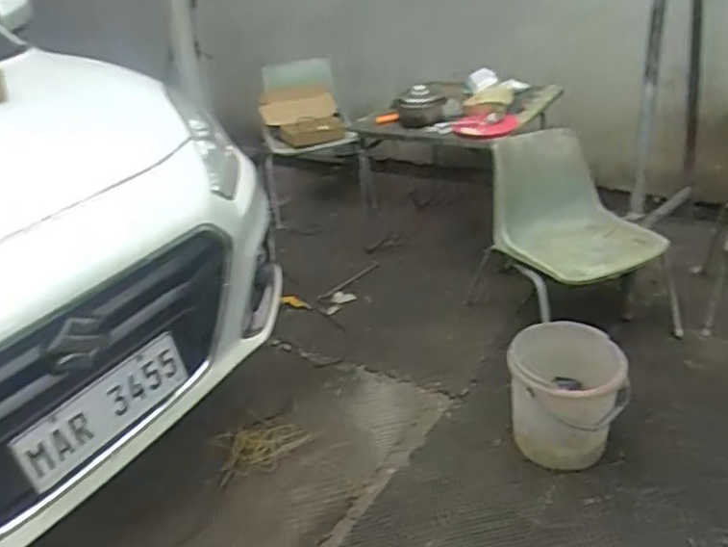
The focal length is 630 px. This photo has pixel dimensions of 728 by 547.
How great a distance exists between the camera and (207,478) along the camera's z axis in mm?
1820

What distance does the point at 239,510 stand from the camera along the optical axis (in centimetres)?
172.6

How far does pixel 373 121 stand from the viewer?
2.52 meters

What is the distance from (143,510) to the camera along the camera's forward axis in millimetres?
1739

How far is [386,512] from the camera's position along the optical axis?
1.67 meters

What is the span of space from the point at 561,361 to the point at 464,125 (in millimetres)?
981

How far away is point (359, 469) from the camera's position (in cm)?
180.0

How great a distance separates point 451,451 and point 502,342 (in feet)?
1.51

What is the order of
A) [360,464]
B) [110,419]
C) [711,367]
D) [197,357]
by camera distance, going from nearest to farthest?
[110,419]
[197,357]
[360,464]
[711,367]

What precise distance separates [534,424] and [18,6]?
2019 millimetres

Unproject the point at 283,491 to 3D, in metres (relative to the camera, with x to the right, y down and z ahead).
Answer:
(-0.226, 0.608, 1.765)

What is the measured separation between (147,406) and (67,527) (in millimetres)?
557

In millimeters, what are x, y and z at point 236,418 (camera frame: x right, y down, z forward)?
(-400, 452, 1976)

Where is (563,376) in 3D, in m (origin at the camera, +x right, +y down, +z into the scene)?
(0.572, 0.294, 1.818)

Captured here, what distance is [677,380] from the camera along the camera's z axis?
1969 mm

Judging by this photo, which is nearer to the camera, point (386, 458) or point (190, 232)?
point (190, 232)

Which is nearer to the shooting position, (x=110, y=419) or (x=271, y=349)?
(x=110, y=419)

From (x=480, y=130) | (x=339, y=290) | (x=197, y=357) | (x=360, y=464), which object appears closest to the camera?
(x=197, y=357)

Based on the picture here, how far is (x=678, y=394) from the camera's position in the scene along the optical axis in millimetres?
1922

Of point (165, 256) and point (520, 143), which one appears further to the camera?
point (520, 143)

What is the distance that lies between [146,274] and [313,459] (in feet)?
2.62

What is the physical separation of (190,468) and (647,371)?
1436 mm

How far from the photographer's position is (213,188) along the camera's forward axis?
153.7 centimetres
